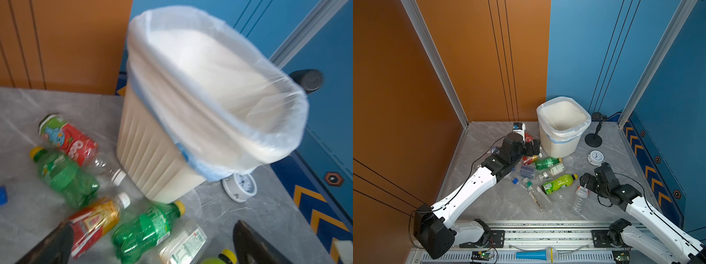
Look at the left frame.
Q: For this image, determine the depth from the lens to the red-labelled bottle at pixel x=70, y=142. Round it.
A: 35 centimeters.
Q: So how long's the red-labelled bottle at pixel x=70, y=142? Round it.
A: 13 centimeters.
